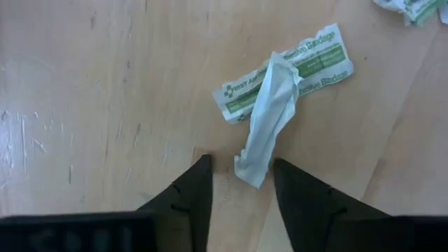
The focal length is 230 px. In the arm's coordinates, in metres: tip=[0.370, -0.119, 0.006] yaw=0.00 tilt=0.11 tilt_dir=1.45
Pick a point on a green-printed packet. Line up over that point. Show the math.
Green-printed packet: at (322, 61)
Going straight down, the gripper lands at: (247, 167)
Gap right in the image ≈ 0.028 m
Gap up in the image ≈ 0.049 m
Image right, in the arm's axes = (cos(yaw), sin(yaw)) = (cos(0.00), sin(0.00)) = (1.000, 0.000)
Image up, in the arm's axes = (-sin(yaw), cos(yaw)) = (0.000, 1.000)
Move = gap right · image right + gap up · image up = 0.028 · (1.000, 0.000) + 0.049 · (0.000, 1.000) = (0.028, 0.049) m
New position = tip + move = (0.370, -0.119) + (0.028, 0.049) = (0.398, -0.070) m
Distance to move = √(0.028² + 0.049²) = 0.056 m
Already lined up (within 0.02 m)? 0.056 ≥ 0.02, so no
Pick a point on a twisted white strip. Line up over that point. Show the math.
Twisted white strip: at (269, 115)
Going straight down, the gripper lands at: (247, 167)
Gap right in the image ≈ 0.008 m
Gap up in the image ≈ 0.027 m
Image right, in the arm's axes = (cos(yaw), sin(yaw)) = (cos(0.00), sin(0.00)) = (1.000, 0.000)
Image up, in the arm's axes = (-sin(yaw), cos(yaw)) = (0.000, 1.000)
Move = gap right · image right + gap up · image up = 0.008 · (1.000, 0.000) + 0.027 · (0.000, 1.000) = (0.008, 0.027) m
New position = tip + move = (0.370, -0.119) + (0.008, 0.027) = (0.378, -0.092) m
Distance to move = √(0.008² + 0.027²) = 0.028 m
Already lined up (within 0.02 m)? 0.028 ≥ 0.02, so no
